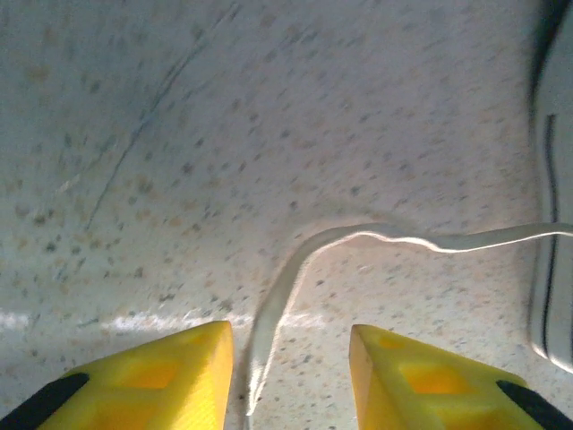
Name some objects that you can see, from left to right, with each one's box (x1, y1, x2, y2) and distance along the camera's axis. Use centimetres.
1. white shoelace: [244, 223, 573, 430]; 13.8 cm
2. gray shoe: [529, 7, 573, 373]; 21.4 cm

